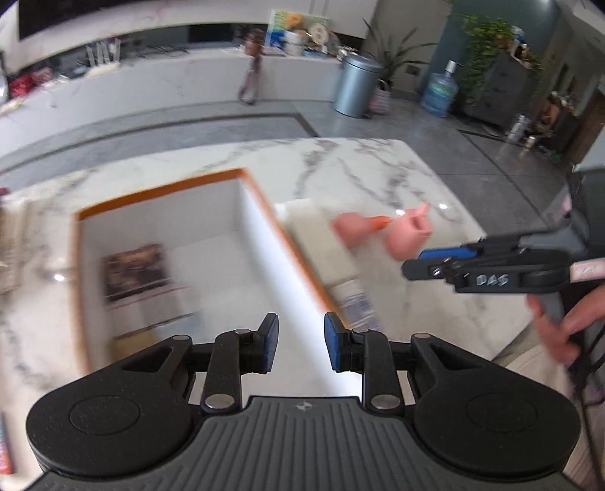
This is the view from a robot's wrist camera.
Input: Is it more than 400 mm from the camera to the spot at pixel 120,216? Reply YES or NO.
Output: NO
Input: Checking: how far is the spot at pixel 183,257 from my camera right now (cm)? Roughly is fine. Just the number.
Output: 35
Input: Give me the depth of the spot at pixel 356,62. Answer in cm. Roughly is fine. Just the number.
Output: 138
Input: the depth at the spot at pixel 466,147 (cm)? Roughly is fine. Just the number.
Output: 188
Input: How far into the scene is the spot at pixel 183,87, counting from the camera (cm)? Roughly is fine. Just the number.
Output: 128
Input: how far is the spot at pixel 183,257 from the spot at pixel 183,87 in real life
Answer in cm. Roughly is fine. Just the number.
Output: 143
